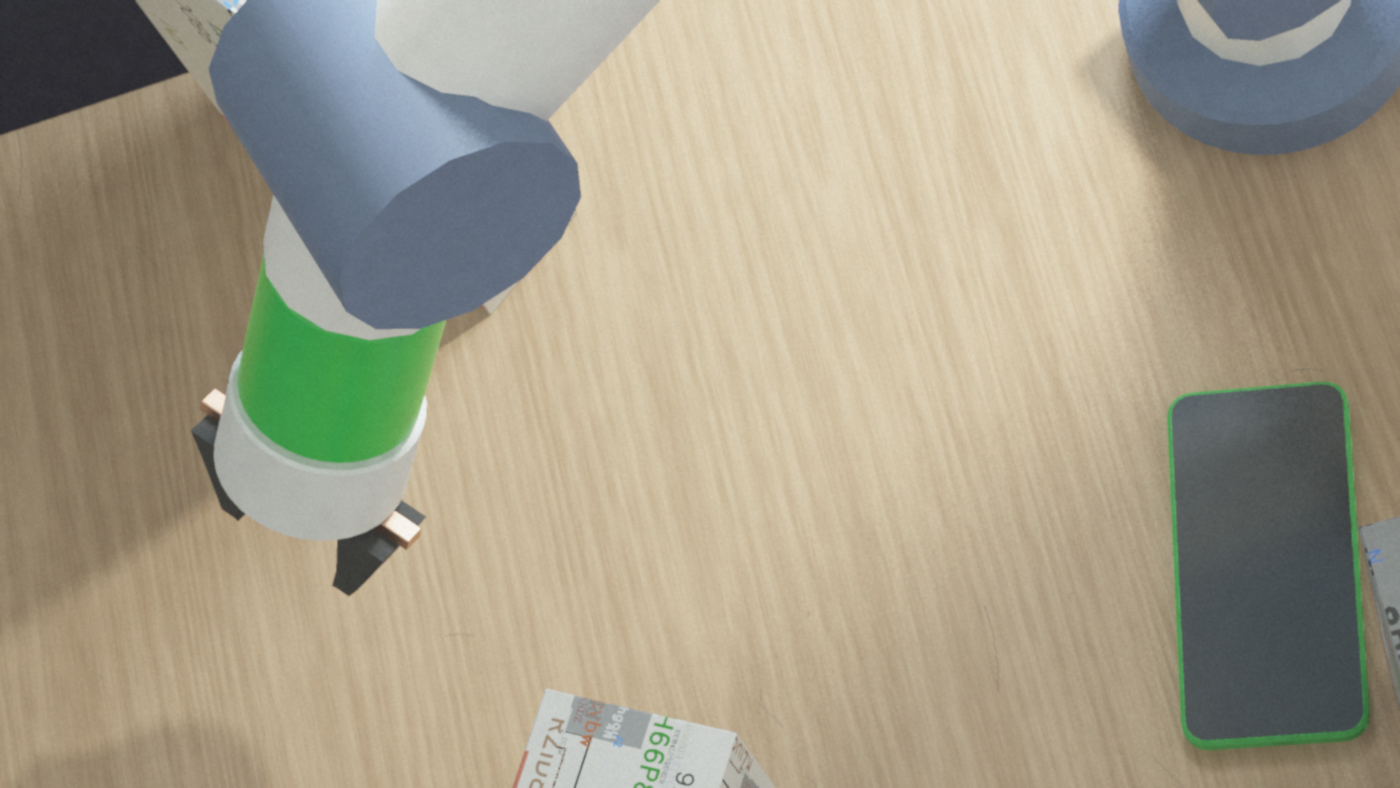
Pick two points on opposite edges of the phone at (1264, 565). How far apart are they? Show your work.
Physical size ≈ 15.1 cm
Edges: (1253, 387), (1277, 745)
Size in pixels = sqrt((1277 - 1253)^2 + (745 - 387)^2) = 359 px
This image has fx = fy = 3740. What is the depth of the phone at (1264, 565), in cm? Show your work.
Distance = focal length * physical size / size in pixels = 3740 * 15.1 / 359 = 157.3 cm
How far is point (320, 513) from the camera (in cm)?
141.6
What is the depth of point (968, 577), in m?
1.519
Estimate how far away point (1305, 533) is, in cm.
148.4
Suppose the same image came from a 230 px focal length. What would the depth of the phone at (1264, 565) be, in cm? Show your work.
Distance = focal length * physical size / size in pixels = 230 * 15.1 / 359 = 9.7 cm
